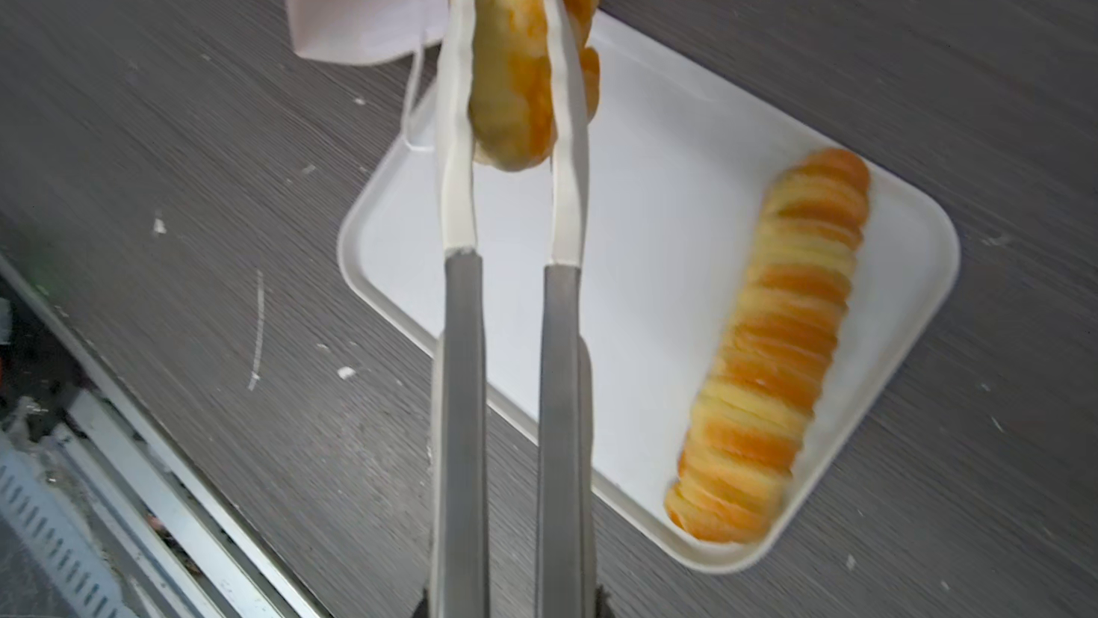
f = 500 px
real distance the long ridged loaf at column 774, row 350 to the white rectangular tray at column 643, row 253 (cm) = 9
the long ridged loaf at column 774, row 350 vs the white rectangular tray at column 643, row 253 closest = long ridged loaf
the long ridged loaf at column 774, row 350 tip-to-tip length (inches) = 8
